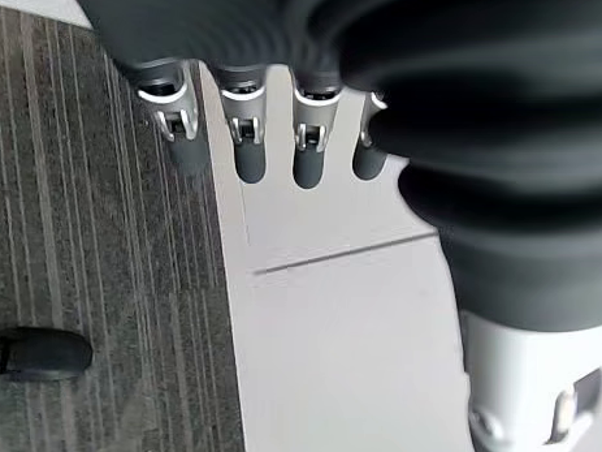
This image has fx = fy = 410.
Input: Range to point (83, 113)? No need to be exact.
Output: Approx. 0.63 m
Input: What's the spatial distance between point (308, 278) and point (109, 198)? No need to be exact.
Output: Approx. 0.33 m
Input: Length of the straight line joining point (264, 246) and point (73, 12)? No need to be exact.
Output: Approx. 0.44 m
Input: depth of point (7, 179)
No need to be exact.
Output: Approx. 0.55 m
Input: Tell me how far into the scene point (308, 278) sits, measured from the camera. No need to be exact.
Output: Approx. 0.54 m
